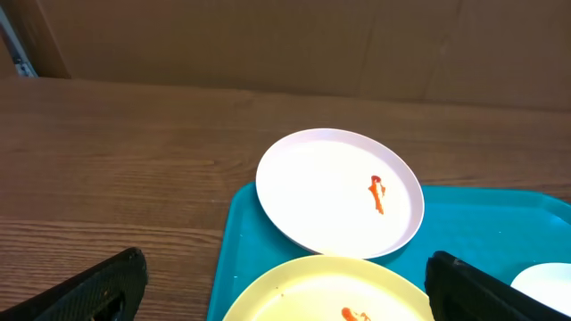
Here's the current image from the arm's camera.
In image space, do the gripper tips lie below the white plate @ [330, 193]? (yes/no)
Yes
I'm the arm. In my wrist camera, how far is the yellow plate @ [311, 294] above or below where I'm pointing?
Down: 137 millimeters
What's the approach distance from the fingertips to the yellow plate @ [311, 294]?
100 millimeters
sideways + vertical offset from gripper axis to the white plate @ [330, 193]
Right: 51 millimeters, down: 110 millimeters
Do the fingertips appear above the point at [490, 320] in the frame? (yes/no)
Yes
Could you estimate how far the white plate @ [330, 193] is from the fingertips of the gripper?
249 millimeters
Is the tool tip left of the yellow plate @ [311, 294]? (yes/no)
Yes
